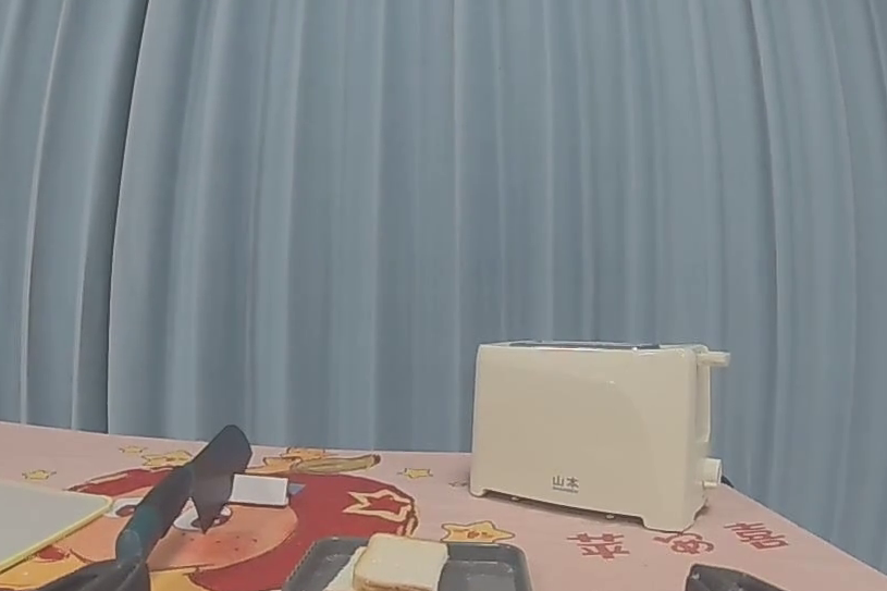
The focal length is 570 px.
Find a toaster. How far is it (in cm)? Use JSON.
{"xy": [607, 430], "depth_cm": 48.8}
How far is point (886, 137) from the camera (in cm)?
121.0
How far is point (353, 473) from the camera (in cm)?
65.2
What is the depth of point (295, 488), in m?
0.587
